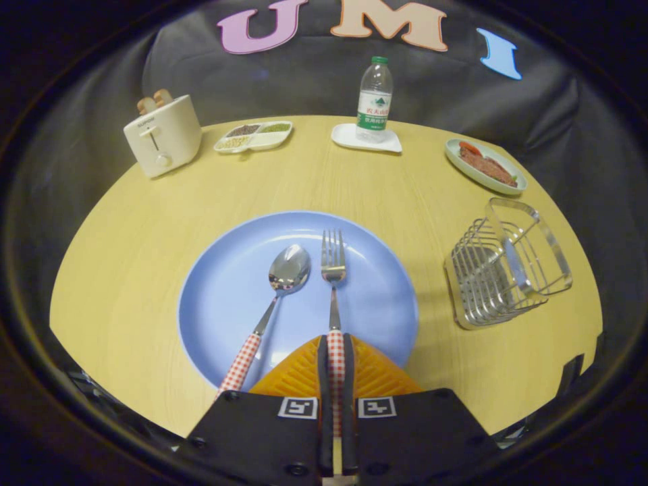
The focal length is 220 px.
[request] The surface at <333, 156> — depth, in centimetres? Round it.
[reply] 38 centimetres
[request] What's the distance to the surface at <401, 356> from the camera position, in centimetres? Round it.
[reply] 14 centimetres
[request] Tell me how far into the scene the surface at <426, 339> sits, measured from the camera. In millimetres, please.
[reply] 170 millimetres
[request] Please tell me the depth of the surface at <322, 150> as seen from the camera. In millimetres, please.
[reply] 389 millimetres
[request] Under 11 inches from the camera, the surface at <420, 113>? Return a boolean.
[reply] false
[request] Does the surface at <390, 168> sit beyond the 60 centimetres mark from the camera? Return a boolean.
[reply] false
